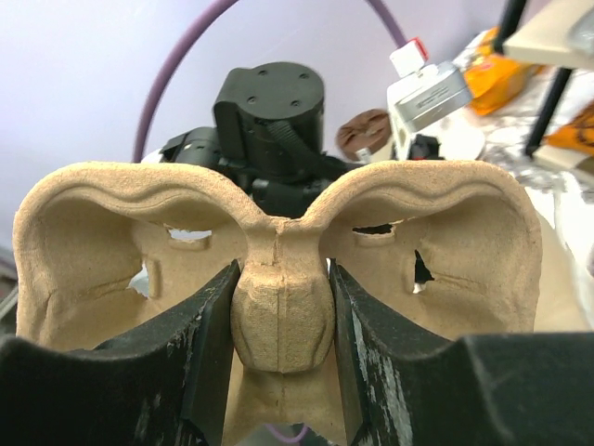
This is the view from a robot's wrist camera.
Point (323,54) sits 754mm from the camera.
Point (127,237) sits 153mm from the camera.
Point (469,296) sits 158mm from the camera.
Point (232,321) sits 121mm from the camera.
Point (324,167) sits 260mm from the camera.
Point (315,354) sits 122mm from the camera.
